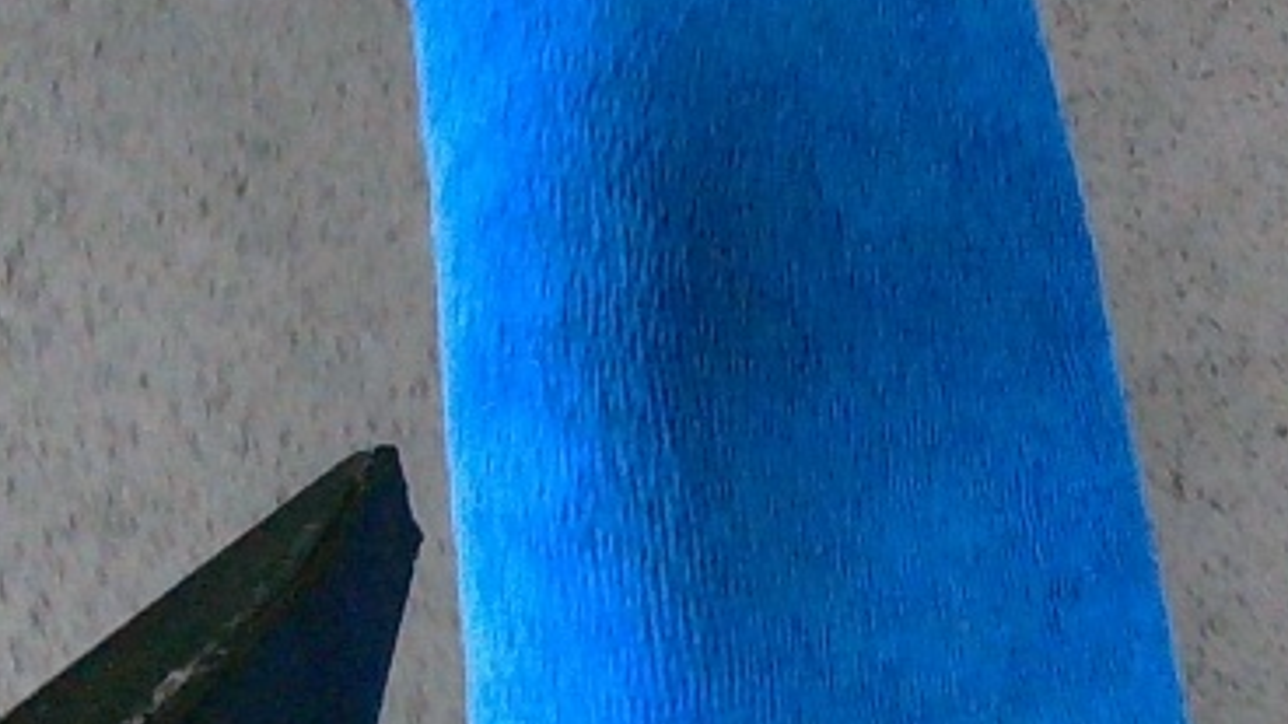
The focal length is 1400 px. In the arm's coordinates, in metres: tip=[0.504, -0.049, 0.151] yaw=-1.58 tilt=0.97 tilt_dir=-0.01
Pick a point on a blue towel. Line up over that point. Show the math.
Blue towel: at (736, 236)
Spot straight below the gripper: (878, 684)
Offset right in the image ≈ -0.022 m
Offset up in the image ≈ 0.058 m
Image right, in the arm's axes = (cos(yaw), sin(yaw)) = (cos(-1.58), sin(-1.58)) = (-0.009, -1.000)
Image up, in the arm's axes = (-sin(yaw), cos(yaw)) = (1.000, -0.009)
Move = offset right × image right + offset up × image up = -0.022 × (-0.009, -1.000) + 0.058 × (1.000, -0.009) = (0.058, 0.021) m
New position = tip + move = (0.504, -0.049) + (0.058, 0.021) = (0.562, -0.028) m
Length of the move = √(0.058² + 0.021²) = 0.062 m
Lined up to begin with (within 0.02 m)? 0.062 ≥ 0.02, so no
